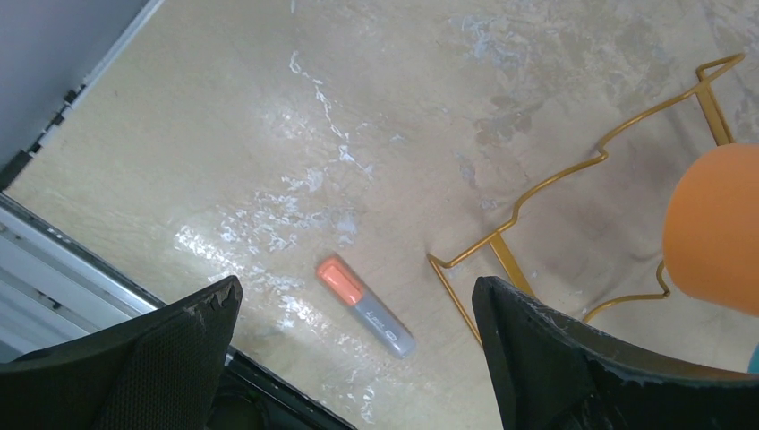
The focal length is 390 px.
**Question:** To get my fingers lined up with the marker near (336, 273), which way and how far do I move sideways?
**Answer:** It's 3.5 cm left.

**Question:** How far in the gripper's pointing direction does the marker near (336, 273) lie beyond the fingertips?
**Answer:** Close to 11.0 cm.

